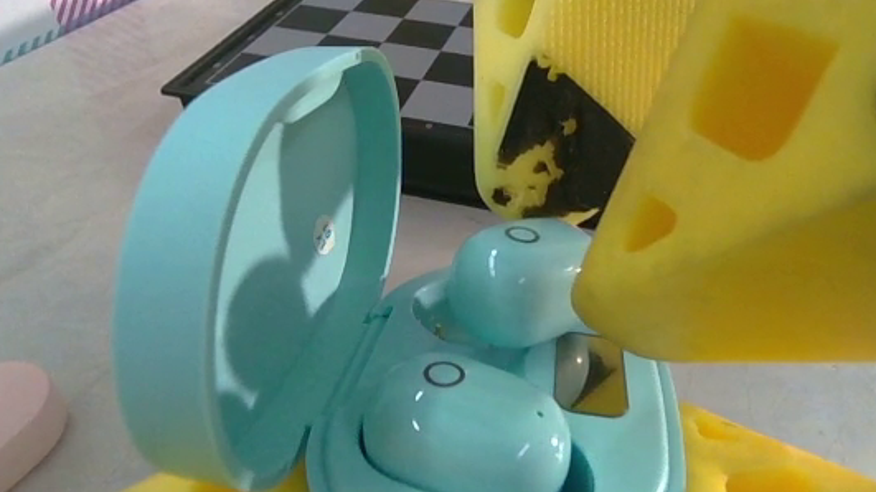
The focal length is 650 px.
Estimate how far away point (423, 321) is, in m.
0.088
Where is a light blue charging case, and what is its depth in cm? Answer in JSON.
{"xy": [258, 331], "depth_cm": 7.1}
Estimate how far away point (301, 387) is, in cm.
7.5
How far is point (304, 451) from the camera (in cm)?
6.7
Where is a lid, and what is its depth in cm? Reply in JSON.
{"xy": [261, 238], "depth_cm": 7.3}
